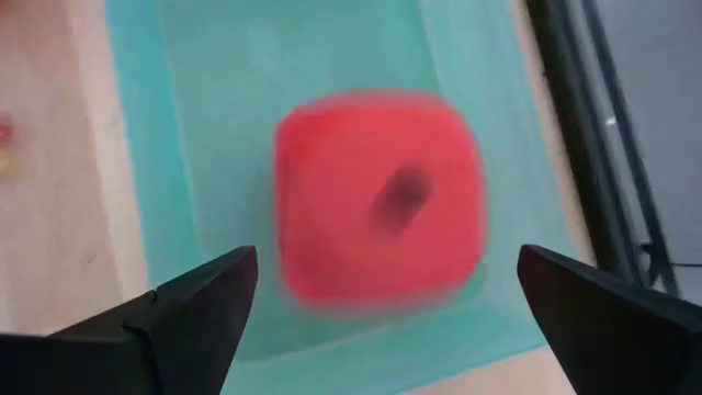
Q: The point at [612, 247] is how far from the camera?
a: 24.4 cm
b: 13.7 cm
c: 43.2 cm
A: a: 24.4 cm
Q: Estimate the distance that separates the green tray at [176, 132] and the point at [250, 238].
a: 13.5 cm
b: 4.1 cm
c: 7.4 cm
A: c: 7.4 cm
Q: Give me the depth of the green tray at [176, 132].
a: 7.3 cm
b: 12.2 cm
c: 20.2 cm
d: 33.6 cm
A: c: 20.2 cm
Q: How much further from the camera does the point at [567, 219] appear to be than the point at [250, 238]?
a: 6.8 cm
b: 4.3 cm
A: b: 4.3 cm
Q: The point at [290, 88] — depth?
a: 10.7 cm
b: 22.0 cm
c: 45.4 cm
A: b: 22.0 cm
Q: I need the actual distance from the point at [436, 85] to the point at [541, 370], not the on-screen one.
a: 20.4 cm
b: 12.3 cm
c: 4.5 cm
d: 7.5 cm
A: a: 20.4 cm
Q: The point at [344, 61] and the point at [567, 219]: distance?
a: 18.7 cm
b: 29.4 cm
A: a: 18.7 cm
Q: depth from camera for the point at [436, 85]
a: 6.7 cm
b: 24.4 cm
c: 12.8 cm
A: b: 24.4 cm
